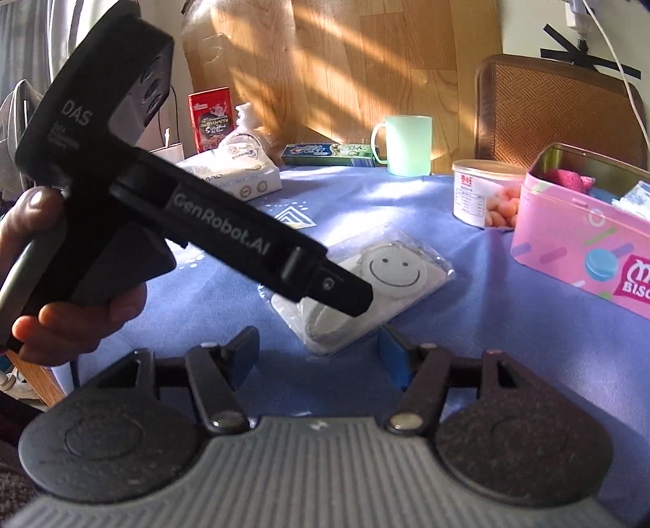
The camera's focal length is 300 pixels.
Find the distance between the point at [306, 521] and the camera. (Unit: cm) Tell me briefly. Answer: The depth is 3.3 cm.
Estimate the camera's range to the point at [149, 166]. (Unit: cm) Tell me briefly. Answer: Roughly 8.5 cm.
Depth reading at the point at [137, 366], in cm? Tell me briefly. Answer: The camera is 7.5 cm from the point at [137, 366].
What distance separates the point at [310, 177] from the camera, in cm? Tell me briefly. Answer: It's roughly 48.9 cm from the lens.
Let me check the distance from the point at [215, 246] to the point at [369, 470]. (Unit: cm) Tell me briefly. Answer: Roughly 7.0 cm.
At what distance from the camera does the point at [545, 292] appear, in cm? Tell me briefly. Answer: Approximately 16.9 cm.
Measured from the camera, is the point at [215, 246] farther than the point at [369, 470]? Reply YES or NO. Answer: YES
